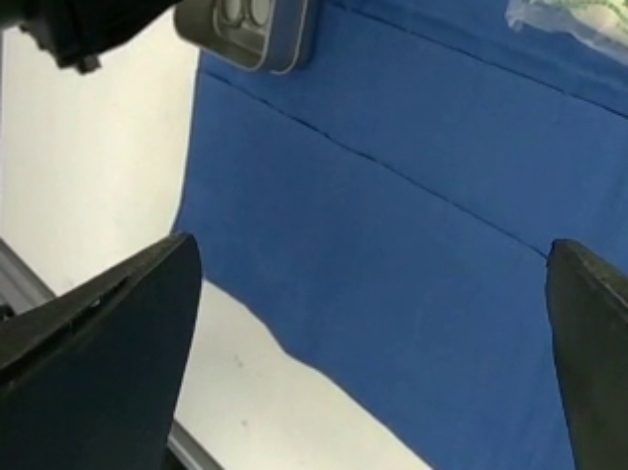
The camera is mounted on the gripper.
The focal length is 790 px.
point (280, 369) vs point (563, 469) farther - point (280, 369)
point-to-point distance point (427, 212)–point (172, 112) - 22.5 centimetres
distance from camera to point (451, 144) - 34.6 centimetres
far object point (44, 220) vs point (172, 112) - point (44, 220)
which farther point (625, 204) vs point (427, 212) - point (427, 212)
